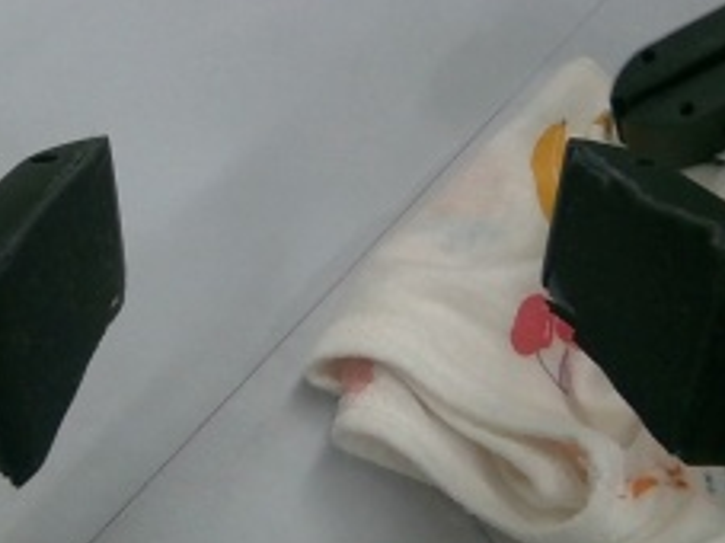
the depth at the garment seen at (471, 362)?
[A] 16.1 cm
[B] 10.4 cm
A
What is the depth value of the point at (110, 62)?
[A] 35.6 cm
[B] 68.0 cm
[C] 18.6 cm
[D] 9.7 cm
C
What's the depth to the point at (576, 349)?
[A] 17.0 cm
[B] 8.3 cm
A
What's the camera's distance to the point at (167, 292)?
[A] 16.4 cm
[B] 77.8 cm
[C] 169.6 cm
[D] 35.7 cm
A
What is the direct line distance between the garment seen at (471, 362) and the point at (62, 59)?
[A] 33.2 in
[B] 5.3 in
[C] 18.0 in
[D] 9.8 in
B
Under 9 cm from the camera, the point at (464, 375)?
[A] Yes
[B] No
B
